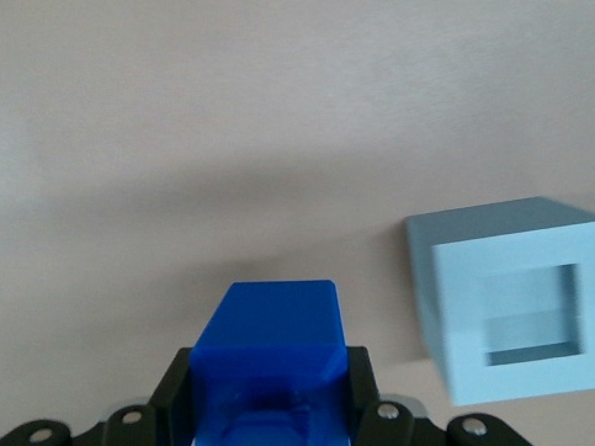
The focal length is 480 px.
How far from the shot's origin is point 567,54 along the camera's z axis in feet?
0.958

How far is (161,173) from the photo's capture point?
31.8cm

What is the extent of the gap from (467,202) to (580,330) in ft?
0.339

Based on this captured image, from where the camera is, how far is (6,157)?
32.0 centimetres

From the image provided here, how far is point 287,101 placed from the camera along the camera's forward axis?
30.5 cm

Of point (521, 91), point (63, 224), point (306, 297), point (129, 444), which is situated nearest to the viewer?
point (129, 444)

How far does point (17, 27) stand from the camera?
11.88 inches

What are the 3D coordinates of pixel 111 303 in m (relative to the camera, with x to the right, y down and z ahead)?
(-0.130, 0.056, 0.338)

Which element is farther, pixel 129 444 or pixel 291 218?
pixel 291 218

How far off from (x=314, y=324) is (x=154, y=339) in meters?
0.220

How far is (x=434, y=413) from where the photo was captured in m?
0.345

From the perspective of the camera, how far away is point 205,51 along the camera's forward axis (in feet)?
0.986

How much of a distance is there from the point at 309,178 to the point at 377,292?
0.092m

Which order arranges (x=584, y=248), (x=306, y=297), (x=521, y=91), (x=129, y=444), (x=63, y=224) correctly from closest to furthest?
(x=129, y=444)
(x=306, y=297)
(x=584, y=248)
(x=521, y=91)
(x=63, y=224)

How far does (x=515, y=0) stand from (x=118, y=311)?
335 mm

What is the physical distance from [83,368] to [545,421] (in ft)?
1.096

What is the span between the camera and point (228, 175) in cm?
31.6

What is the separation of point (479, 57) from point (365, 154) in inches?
3.76

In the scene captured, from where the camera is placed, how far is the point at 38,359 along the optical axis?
1.143 ft

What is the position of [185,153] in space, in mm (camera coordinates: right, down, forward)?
(-74, -46, 314)

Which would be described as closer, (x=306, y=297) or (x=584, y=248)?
(x=306, y=297)

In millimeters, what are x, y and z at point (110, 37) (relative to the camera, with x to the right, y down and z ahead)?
(-121, -120, 301)

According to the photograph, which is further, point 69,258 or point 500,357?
point 69,258
